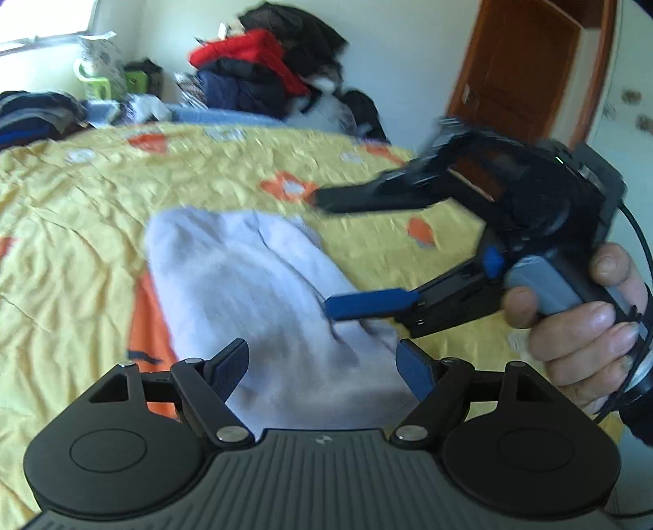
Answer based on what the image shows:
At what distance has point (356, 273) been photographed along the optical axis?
0.31m

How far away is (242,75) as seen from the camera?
1.25m

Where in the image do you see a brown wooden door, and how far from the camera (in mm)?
(527, 69), 1487 mm

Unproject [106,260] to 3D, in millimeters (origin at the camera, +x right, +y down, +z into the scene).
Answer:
(-197, -11, 230)

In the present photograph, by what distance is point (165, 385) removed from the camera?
84mm

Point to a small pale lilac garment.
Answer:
[253,285]

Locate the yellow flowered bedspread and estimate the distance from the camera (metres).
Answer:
[82,212], 0.270 metres

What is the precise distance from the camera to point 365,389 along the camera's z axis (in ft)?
0.59

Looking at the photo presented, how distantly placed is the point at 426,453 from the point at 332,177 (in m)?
0.50

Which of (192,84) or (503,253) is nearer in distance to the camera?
(503,253)

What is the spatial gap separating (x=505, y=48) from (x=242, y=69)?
5.970 feet

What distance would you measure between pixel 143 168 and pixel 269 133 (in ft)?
1.19

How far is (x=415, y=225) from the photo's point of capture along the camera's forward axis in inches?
17.69

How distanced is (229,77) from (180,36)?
119.0 centimetres

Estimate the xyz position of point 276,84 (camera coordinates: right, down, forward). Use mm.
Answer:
(-237, -969, 1355)

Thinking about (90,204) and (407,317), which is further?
(90,204)

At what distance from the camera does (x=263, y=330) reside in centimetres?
19.6

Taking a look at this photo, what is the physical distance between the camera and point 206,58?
131.2 centimetres

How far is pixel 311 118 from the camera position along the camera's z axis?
158.8 cm
